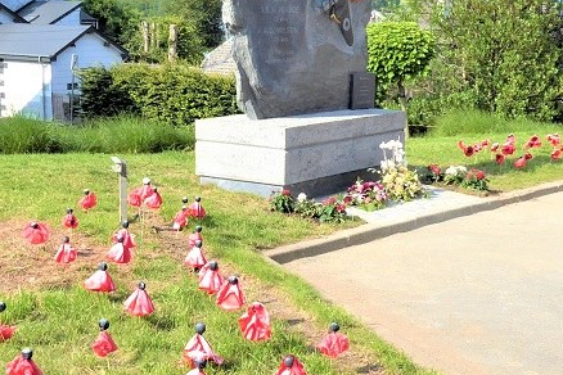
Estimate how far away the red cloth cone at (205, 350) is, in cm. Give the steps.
Endpoints: (184, 358), (223, 358)
True span ~ 20.2 cm
Span in the image = 223 - 184 = 39 px
Focal length ~ 890 px
Depth = focal length * true span / span in the image = 890 * 20.2 / 39 = 461.0 cm
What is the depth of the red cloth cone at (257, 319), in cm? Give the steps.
Endpoints: (255, 302), (255, 342)
True span ~ 23.5 cm
Span in the image = 342 - 302 = 40 px
Depth = focal length * true span / span in the image = 890 * 23.5 / 40 = 522.9 cm
